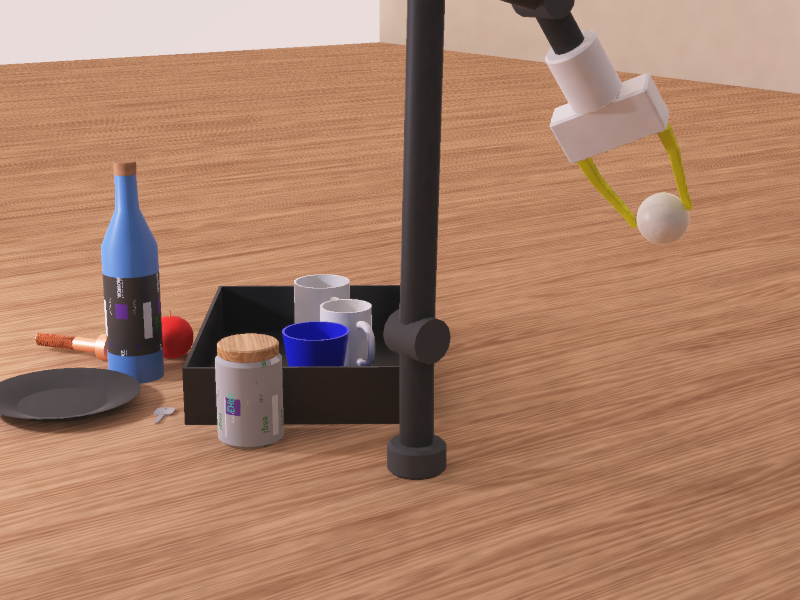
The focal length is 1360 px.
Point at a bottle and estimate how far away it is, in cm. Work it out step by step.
Position in the image: (131, 285)
Opposite edges: (124, 160), (136, 379)
Span in the image = sqrt((136 - 124)^2 + (379 - 160)^2) = 219 px
Real span: about 29.9 cm
Depth = focal length * real span / span in the image = 1360 * 29.9 / 219 = 185.7 cm
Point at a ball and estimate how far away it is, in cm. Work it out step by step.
Position in the image: (662, 218)
Opposite edges: (636, 219), (688, 219)
Span in the image = 688 - 636 = 52 px
Real span: about 6.5 cm
Depth = focal length * real span / span in the image = 1360 * 6.5 / 52 = 170.0 cm
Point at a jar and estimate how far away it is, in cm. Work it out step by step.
Position in the image: (249, 391)
Opposite edges: (247, 334), (251, 449)
Span in the image = sqrt((251 - 247)^2 + (449 - 334)^2) = 115 px
Real span: about 13.8 cm
Depth = focal length * real span / span in the image = 1360 * 13.8 / 115 = 163.2 cm
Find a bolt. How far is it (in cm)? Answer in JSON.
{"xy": [75, 343], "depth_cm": 197.1}
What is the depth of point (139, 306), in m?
1.839
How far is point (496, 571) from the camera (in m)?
1.324
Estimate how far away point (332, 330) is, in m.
1.839
